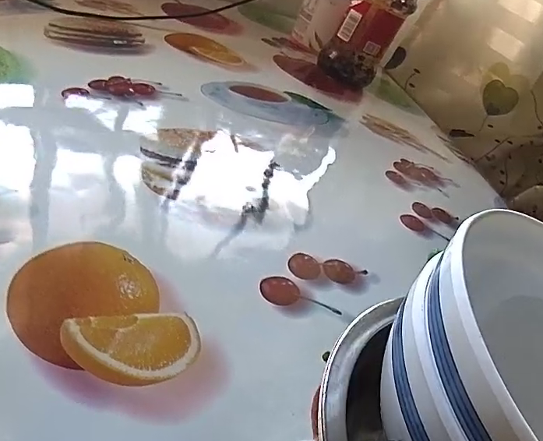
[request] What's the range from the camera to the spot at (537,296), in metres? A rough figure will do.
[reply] 0.14 metres
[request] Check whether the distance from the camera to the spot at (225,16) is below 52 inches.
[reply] yes
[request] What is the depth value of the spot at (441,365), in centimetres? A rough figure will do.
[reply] 9 centimetres
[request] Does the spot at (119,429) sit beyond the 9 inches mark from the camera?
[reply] no
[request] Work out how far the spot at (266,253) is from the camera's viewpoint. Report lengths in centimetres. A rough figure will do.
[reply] 24 centimetres
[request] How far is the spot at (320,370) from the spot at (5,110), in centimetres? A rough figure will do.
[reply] 24 centimetres
